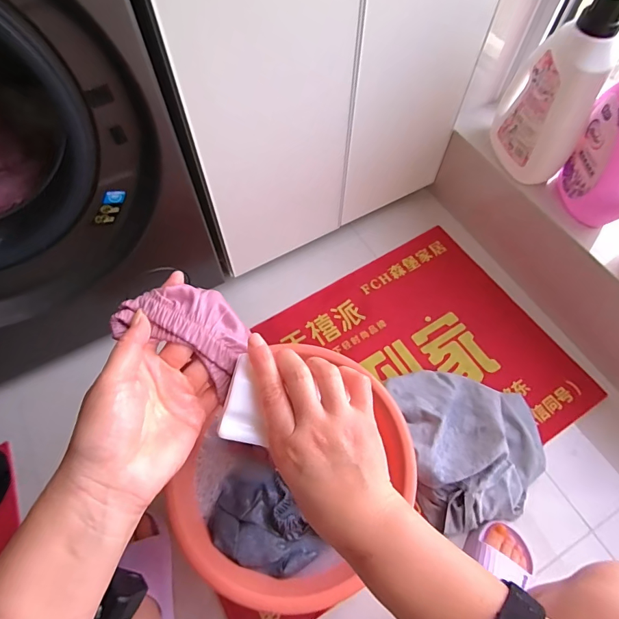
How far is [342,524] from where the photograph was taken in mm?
268

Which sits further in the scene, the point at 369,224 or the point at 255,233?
the point at 369,224

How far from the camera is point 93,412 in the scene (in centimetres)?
24.0

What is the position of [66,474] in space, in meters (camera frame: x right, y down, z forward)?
(-0.145, 0.099, 0.230)

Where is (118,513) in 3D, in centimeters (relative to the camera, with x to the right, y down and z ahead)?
(-11.5, 12.3, 23.4)

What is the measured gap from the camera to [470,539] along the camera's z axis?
0.653 meters

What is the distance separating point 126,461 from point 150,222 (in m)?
0.468

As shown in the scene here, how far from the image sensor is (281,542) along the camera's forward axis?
603 millimetres

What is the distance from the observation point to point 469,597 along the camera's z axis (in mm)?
238

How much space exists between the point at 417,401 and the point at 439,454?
0.316 ft

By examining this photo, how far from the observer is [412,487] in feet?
1.888

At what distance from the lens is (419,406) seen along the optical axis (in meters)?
0.702

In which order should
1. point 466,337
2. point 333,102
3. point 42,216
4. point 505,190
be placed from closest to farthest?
point 42,216, point 333,102, point 466,337, point 505,190

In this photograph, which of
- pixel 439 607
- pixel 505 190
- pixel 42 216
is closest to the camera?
pixel 439 607

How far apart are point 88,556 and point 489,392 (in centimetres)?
68.8

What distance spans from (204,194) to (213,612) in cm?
65.8

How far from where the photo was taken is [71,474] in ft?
0.751

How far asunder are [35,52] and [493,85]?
851 mm

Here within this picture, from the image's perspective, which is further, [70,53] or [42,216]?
[42,216]

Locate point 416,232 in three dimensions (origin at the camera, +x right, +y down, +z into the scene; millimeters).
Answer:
(256, -183, 958)

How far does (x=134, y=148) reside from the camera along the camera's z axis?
1.777ft

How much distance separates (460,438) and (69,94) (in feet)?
2.461

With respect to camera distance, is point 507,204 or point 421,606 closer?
point 421,606
